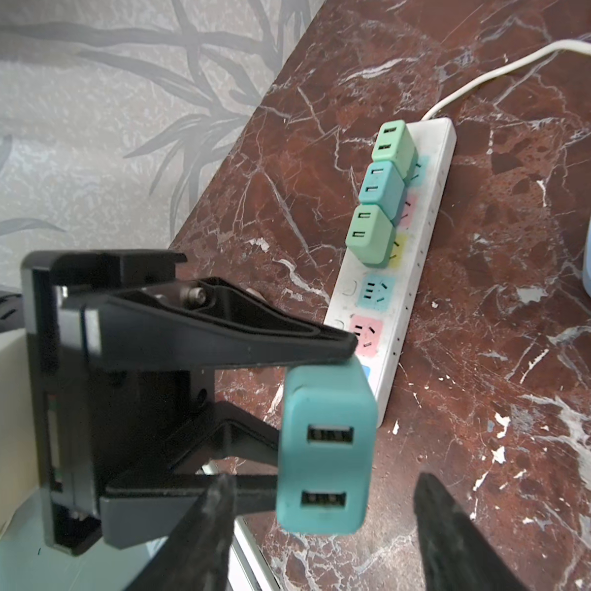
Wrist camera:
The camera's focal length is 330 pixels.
- Turn this picture through a half turn: is the white power strip at (422, 214) then on the right or left of it?
= left
- From the camera's view, which side of the plug at (328, 444) faces away from the white power strip at (422, 214), left or right, so a sideways reach there won't hit the white power strip at (422, 214)?
= left
- If you set aside whichever of the plug at (328, 444) and the white power strip at (422, 214) is farther from the camera, is the white power strip at (422, 214) what remains?
= no
